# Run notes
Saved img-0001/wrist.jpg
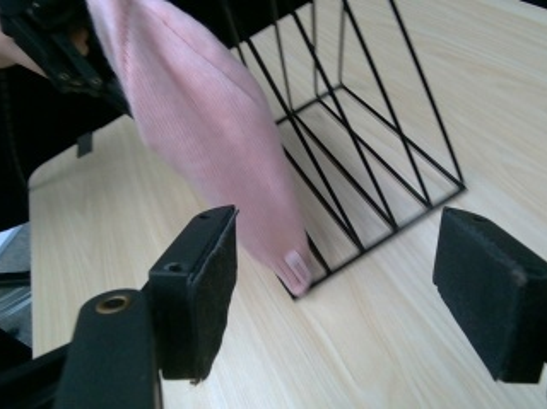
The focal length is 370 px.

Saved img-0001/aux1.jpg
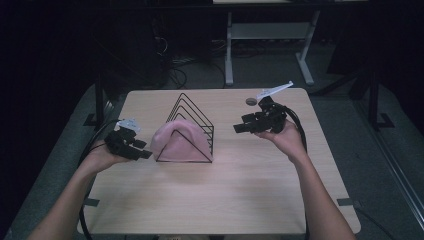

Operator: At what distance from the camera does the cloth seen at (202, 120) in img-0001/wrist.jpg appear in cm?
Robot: 19.5
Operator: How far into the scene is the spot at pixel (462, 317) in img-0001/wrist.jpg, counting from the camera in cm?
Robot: 8.6
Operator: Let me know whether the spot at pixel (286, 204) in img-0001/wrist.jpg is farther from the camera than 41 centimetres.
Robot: No.
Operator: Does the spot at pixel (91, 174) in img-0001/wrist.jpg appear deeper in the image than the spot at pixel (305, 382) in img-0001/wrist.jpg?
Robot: Yes.
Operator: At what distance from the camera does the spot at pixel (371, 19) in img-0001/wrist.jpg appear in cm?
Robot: 46.5
